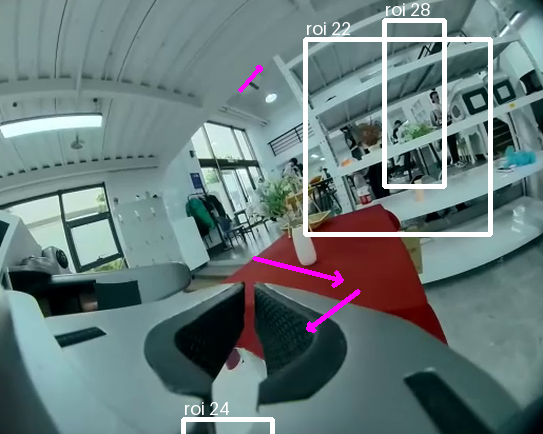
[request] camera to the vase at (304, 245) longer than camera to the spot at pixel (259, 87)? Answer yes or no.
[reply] No.
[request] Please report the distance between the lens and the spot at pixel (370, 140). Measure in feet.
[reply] 4.0 feet.
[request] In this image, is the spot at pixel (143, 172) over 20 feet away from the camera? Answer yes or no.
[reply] No.
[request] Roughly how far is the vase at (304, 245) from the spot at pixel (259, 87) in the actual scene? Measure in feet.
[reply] 20.2 feet.
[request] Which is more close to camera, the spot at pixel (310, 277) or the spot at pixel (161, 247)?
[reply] The spot at pixel (310, 277).
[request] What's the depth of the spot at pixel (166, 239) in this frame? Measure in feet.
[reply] 8.2 feet.
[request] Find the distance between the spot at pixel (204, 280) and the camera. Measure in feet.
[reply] 8.0 feet.
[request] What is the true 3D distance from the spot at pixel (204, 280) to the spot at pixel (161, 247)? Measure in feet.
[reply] 3.2 feet.
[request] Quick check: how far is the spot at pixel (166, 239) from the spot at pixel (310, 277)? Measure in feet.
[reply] 9.5 feet.
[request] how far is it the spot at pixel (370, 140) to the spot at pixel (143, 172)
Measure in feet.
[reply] 12.7 feet.
